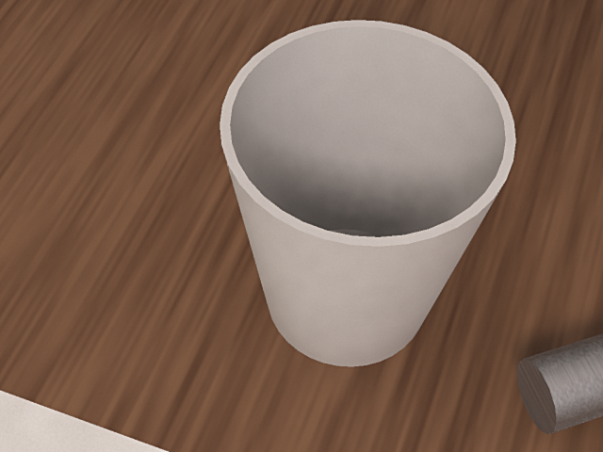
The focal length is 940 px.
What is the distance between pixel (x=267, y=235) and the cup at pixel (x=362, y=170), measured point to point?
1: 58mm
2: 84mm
2: 84mm

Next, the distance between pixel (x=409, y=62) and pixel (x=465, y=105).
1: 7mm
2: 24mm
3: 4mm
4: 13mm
2: 24mm

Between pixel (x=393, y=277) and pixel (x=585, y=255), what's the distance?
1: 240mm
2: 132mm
2: 132mm

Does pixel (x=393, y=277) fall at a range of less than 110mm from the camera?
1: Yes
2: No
2: No

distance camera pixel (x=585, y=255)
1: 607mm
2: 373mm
2: 373mm

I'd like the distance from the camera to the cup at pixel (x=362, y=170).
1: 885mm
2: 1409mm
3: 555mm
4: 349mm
4: 349mm

